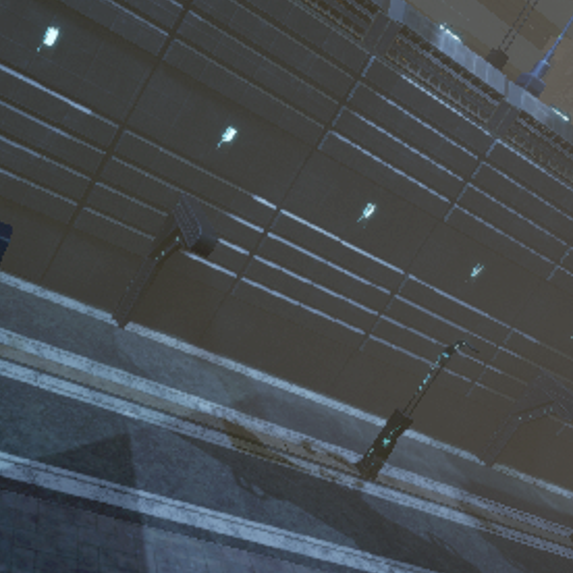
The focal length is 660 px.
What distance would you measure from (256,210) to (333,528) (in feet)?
33.5

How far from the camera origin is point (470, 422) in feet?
99.6

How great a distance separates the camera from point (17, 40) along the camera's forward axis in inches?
720

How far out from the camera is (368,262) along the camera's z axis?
24912 millimetres

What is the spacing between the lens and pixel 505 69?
37.7 metres

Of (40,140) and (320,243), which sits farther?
(320,243)

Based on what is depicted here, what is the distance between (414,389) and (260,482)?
1161cm

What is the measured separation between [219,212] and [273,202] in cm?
207

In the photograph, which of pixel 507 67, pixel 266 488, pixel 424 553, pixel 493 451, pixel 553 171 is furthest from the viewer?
pixel 507 67

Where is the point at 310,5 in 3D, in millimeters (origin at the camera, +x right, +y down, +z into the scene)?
(745, -9136, 20757)

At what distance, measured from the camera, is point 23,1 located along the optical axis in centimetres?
1790

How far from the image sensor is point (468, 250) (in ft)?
86.4

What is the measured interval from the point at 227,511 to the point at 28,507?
5.17m

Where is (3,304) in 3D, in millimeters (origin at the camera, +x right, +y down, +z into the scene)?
(-8322, 445, 19240)

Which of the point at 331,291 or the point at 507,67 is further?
the point at 507,67

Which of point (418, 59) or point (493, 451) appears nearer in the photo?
point (418, 59)

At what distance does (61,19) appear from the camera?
1841 centimetres

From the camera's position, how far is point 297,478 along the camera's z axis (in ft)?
65.9

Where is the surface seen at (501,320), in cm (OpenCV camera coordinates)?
(900, 130, 2862)

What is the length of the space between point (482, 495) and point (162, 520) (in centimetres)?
1627

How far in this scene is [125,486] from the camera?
602 inches

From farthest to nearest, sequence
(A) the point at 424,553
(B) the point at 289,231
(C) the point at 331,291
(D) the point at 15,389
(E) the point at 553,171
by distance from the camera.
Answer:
1. (E) the point at 553,171
2. (C) the point at 331,291
3. (B) the point at 289,231
4. (A) the point at 424,553
5. (D) the point at 15,389

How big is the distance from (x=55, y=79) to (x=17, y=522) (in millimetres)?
12473
